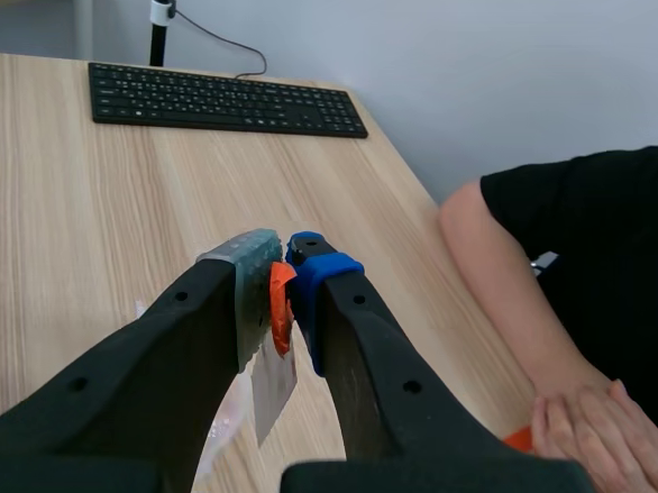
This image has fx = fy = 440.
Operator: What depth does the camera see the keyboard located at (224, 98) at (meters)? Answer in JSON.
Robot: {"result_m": 0.649}
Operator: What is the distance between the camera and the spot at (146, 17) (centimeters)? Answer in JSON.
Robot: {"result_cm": 85.7}
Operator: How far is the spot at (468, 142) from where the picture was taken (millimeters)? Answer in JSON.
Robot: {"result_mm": 802}
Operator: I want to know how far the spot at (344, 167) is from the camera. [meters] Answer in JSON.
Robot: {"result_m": 0.664}
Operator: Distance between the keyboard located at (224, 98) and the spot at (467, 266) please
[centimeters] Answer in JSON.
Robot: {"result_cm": 42.3}
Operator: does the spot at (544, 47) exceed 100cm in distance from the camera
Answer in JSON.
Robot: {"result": false}
